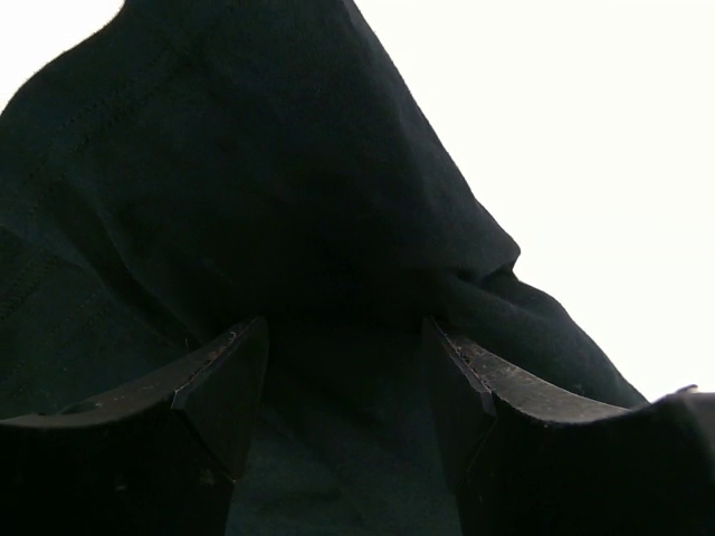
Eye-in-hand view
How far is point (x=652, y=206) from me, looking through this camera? 155 mm.
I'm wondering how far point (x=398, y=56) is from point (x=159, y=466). Straight line: 124 mm.
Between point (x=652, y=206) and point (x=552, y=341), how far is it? Somewhere around 62 mm.
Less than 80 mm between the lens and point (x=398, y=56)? no
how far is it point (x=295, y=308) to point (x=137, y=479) That's roughly 86 mm.
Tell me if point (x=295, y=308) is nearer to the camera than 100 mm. no
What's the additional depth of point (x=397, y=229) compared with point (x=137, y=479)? Estimated 69 mm.
